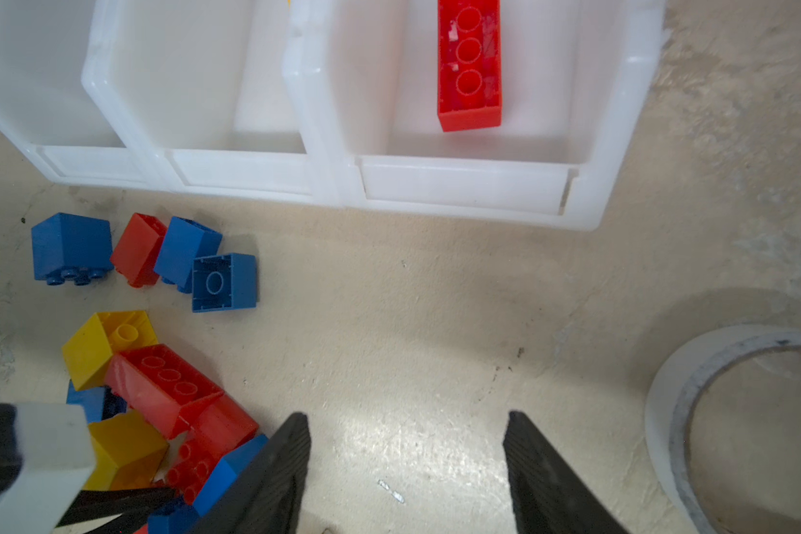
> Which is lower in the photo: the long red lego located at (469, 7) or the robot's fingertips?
the robot's fingertips
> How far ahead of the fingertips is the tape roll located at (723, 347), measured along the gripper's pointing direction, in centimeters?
3.5 centimeters
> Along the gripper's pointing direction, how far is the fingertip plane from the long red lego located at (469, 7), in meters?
0.140 meters
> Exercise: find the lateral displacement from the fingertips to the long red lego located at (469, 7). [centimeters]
right by 3.4 centimeters
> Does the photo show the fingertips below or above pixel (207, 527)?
above
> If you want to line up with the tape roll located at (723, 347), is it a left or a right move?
right
